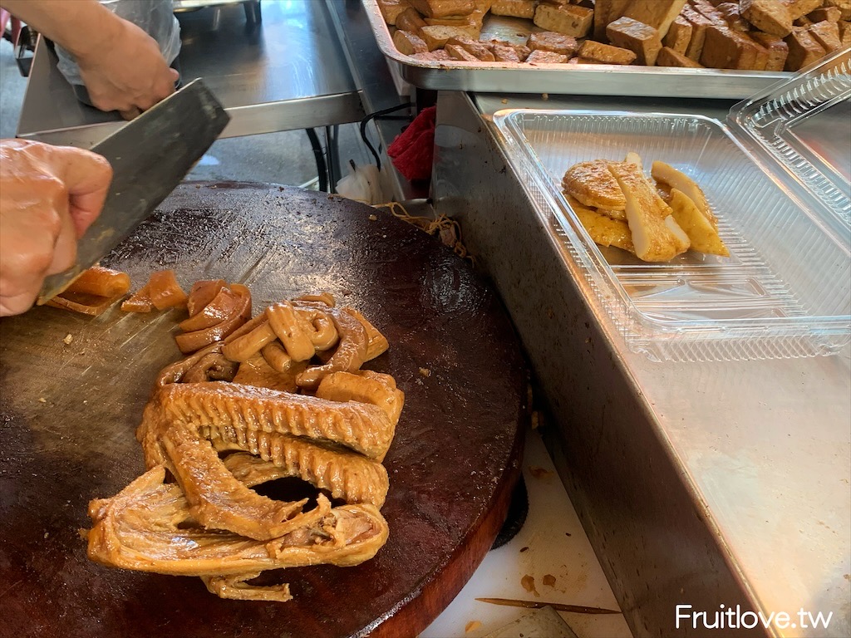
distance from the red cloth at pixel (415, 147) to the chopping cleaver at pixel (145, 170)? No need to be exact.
About 31 cm.
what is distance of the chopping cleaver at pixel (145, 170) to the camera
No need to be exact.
About 58 cm.
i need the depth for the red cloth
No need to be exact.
About 81 cm.
